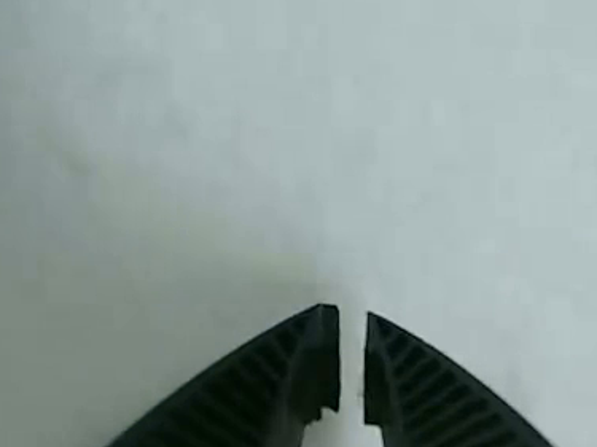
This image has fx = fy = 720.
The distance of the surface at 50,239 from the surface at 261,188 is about 4.3 cm.
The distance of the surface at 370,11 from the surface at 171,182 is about 5.4 cm.
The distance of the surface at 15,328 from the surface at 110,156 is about 3.8 cm.
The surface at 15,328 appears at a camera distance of 14.8 cm.
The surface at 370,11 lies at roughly 15.0 cm from the camera.
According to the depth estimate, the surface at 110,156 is 15.0 cm from the camera.
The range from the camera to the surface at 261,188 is 14.8 cm.
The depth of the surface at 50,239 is 14.9 cm.
